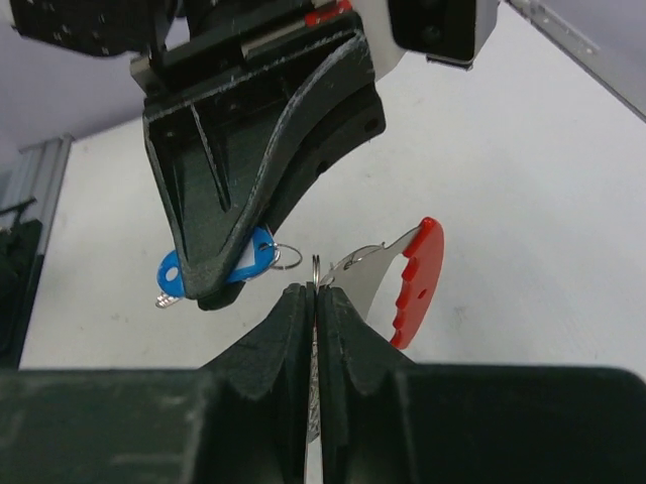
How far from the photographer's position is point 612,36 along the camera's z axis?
1.704 feet

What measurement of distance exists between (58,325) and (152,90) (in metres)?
0.401

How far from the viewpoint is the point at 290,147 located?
176 millimetres

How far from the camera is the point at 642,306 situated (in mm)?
345

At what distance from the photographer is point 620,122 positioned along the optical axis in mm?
461

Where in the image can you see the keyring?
(254, 259)

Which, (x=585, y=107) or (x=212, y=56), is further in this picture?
(x=585, y=107)

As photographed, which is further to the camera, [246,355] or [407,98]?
[407,98]

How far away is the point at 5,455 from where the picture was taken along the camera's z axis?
0.029 metres

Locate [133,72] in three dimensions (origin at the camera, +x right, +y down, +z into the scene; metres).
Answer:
(-0.076, -0.068, 0.175)

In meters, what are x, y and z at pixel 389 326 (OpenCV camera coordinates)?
(0.058, 0.073, 0.383)

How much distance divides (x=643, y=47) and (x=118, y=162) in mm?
682

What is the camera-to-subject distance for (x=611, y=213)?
40.0cm

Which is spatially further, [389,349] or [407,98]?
[407,98]

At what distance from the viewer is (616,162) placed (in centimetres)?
43.1

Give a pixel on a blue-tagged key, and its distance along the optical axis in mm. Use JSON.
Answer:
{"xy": [170, 272], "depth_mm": 172}

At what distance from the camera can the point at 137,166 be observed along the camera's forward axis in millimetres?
620

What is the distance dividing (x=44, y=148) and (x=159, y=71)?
656 millimetres

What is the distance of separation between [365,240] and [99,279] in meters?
0.312
